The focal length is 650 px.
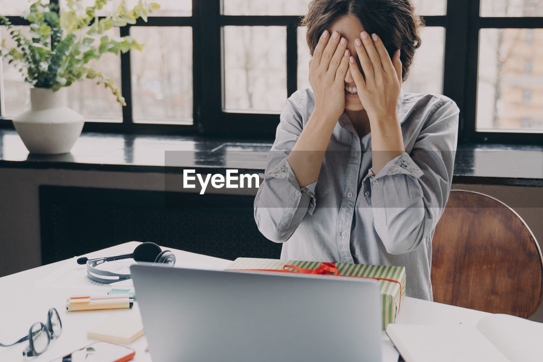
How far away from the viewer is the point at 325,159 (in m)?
1.38

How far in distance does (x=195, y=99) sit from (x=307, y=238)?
1.41 m

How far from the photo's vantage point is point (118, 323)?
39.9 inches

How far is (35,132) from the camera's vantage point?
2258mm

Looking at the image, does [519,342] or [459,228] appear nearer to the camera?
[519,342]

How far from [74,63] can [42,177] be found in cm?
41

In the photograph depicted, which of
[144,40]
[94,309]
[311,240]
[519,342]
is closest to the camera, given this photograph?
[519,342]

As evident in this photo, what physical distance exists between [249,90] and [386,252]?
1.41m

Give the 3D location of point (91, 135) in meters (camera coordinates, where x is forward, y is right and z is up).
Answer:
(2.70, -0.74, 0.19)

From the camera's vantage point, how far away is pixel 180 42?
2640mm

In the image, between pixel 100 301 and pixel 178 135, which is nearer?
pixel 100 301

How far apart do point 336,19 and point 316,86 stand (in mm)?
135

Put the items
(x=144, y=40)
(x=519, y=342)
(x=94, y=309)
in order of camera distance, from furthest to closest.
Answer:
(x=144, y=40) > (x=94, y=309) > (x=519, y=342)

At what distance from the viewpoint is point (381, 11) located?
1234 mm

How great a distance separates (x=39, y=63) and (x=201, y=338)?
1.75 metres

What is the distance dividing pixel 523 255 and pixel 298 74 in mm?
1391

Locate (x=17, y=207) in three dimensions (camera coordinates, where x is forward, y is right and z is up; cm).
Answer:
(236, -91, -10)

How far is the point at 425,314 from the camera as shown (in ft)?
3.51

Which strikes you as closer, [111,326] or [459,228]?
[111,326]

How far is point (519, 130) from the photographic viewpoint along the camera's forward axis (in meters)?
2.39

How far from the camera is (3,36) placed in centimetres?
285

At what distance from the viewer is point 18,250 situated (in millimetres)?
2380

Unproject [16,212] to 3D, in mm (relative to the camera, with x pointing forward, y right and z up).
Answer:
(2362, -918, -114)
